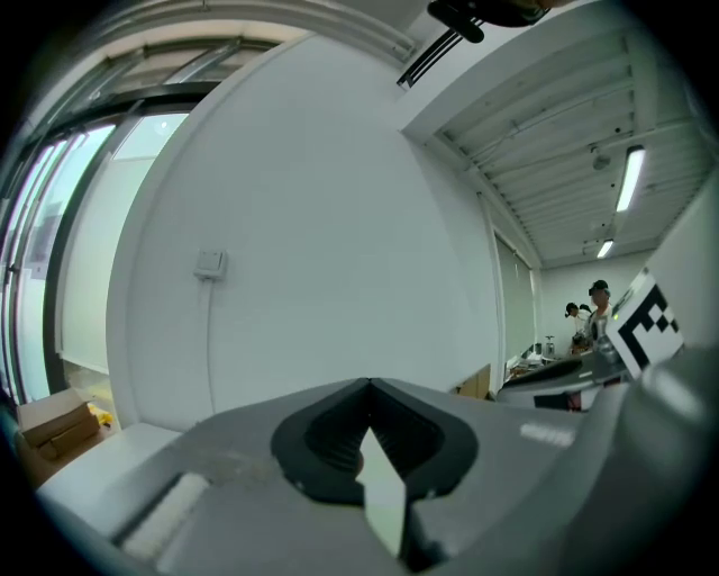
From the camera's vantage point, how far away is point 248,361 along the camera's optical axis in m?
0.418

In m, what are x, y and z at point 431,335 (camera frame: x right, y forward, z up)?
(0.338, 0.780, -0.218)

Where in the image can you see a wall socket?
(210, 263)

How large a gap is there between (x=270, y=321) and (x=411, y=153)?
1.282 meters

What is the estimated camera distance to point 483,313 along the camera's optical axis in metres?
1.096

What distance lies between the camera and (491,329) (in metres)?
1.154

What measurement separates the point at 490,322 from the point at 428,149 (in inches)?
58.07

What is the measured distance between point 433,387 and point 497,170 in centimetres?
210.4

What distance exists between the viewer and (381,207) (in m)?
0.728

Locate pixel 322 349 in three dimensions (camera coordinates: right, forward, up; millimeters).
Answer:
(-131, 529, -190)

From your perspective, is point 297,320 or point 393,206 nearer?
point 297,320

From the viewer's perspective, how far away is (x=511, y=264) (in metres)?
2.211

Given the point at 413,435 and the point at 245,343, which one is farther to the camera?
the point at 245,343

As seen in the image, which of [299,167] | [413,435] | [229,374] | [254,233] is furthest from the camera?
[299,167]

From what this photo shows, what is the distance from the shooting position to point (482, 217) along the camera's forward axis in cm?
136.4

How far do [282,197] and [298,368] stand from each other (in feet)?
1.915

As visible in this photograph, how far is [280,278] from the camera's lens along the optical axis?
0.498 metres

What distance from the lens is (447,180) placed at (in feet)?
3.645
